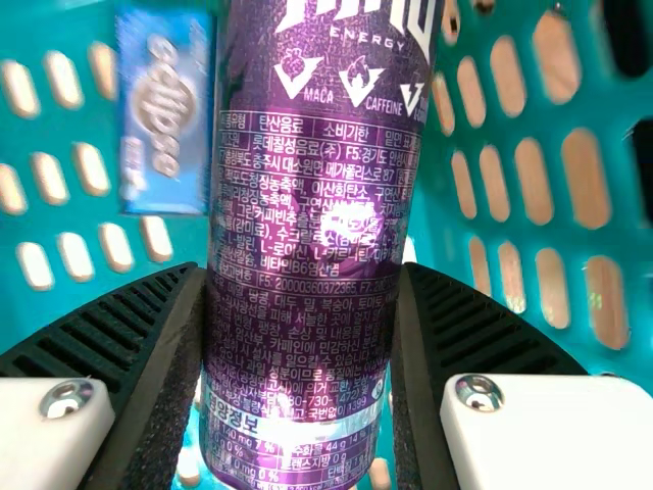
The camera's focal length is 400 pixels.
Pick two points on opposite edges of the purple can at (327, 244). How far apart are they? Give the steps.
Physical size ≈ 5.1 cm
Edge pixels: (209, 238), (403, 248)
Size in pixels = sqrt((403 - 209)^2 + (248 - 238)^2) = 194 px
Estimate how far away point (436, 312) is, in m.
0.097
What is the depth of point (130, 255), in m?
0.178
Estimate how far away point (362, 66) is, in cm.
8.6
